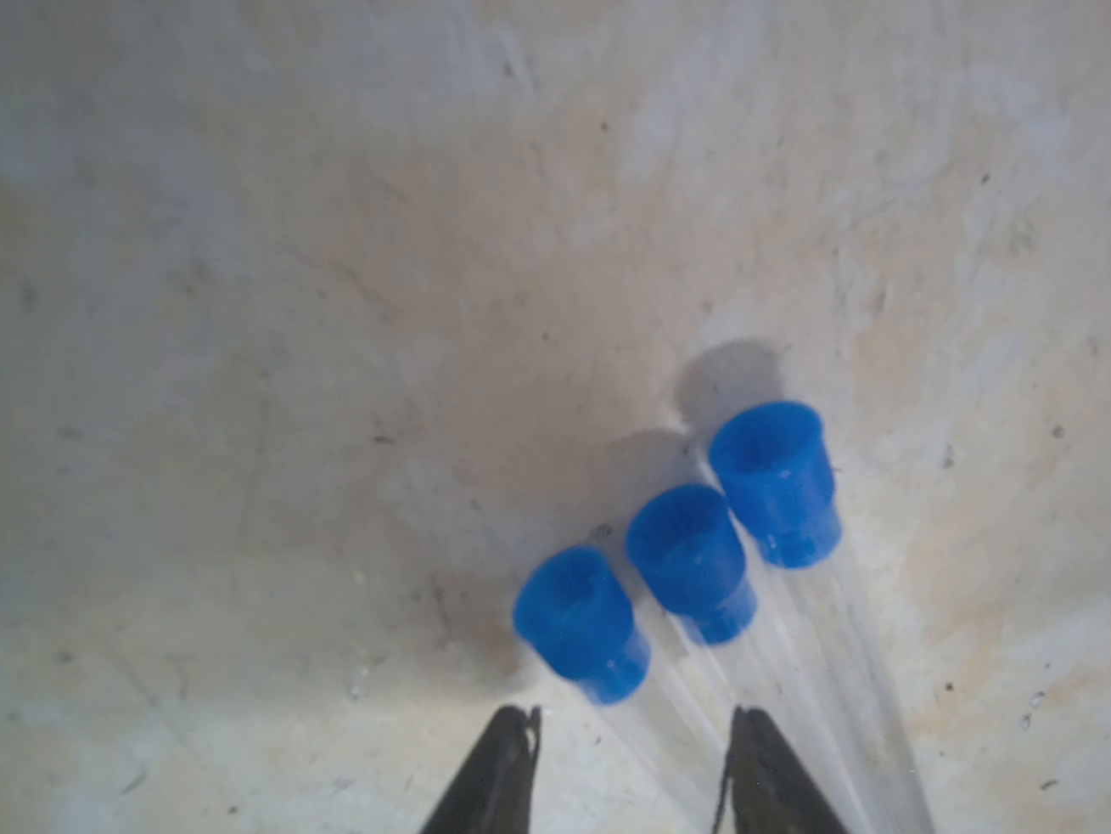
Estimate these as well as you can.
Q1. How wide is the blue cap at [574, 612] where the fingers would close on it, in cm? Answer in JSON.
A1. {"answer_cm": 1.4}

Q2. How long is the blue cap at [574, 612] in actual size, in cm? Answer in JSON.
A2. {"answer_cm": 2.3}

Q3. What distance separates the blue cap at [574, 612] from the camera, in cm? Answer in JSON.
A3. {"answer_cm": 7.9}

